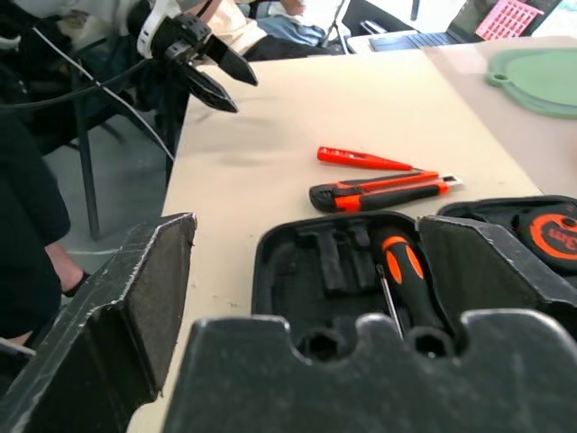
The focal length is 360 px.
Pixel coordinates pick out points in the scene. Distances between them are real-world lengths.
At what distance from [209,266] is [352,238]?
12.7cm

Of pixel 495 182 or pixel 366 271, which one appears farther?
pixel 495 182

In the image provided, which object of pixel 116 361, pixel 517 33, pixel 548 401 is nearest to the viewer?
pixel 548 401

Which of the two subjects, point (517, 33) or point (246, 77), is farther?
point (517, 33)

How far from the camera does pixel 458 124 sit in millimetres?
453

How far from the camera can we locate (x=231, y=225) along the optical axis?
351 millimetres

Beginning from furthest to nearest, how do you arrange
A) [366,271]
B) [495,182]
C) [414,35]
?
[414,35], [495,182], [366,271]

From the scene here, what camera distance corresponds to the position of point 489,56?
59.0 cm

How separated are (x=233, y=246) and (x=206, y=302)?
6.0cm

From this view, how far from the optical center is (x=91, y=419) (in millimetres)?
56

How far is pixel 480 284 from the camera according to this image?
74mm

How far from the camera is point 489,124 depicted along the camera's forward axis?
17.64 inches

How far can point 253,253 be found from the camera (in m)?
0.33

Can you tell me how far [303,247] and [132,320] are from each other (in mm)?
253

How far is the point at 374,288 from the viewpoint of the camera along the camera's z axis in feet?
0.90

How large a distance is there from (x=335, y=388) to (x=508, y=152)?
449mm

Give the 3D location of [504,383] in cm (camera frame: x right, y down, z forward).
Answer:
(2.5, 2.0, 4.2)

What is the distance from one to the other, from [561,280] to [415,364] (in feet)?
0.12

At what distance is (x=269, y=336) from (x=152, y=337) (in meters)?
0.03

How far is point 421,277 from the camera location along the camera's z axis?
26.6 centimetres

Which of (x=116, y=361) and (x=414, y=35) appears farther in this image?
(x=414, y=35)

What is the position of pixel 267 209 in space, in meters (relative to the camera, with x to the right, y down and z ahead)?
(-0.019, -0.004, 0.363)

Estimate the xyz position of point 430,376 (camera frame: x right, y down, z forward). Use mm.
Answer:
(17, 19, 42)
